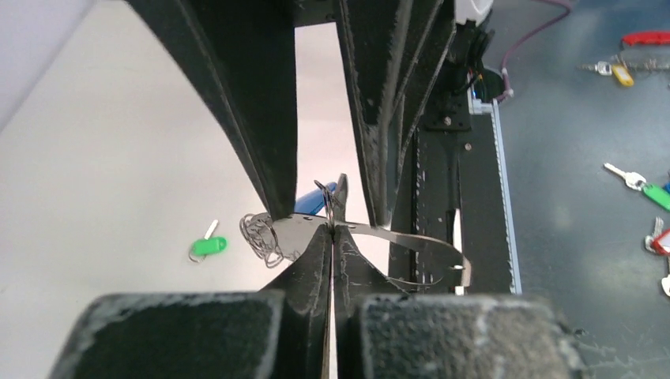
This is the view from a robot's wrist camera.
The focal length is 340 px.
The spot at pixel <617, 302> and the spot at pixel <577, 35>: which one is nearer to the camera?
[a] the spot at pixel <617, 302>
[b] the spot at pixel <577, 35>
[a]
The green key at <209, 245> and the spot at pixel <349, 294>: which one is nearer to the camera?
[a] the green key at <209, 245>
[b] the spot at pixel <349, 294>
[b]
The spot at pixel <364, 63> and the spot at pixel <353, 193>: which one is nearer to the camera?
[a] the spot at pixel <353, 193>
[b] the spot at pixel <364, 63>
[b]
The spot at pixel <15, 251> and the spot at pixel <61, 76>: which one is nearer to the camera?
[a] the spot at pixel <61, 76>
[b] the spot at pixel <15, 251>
[b]
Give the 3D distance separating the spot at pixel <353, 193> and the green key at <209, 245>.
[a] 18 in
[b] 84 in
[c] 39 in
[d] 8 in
[d]
